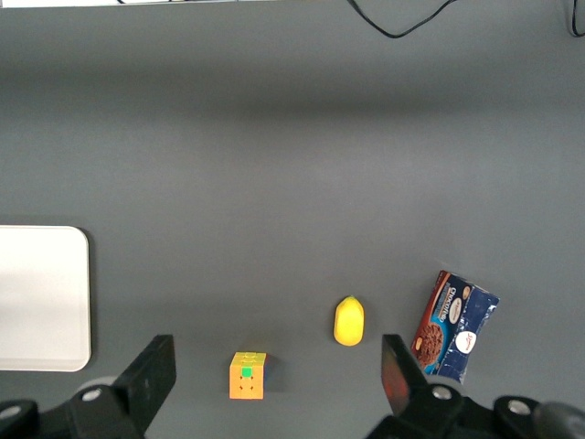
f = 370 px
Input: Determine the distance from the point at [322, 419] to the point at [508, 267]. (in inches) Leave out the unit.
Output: 15.9
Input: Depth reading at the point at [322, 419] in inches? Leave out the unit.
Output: 24.6
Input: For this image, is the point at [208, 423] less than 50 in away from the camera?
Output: yes
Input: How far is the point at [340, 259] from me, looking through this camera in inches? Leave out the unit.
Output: 23.8
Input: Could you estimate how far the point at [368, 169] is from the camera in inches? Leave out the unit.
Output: 23.4
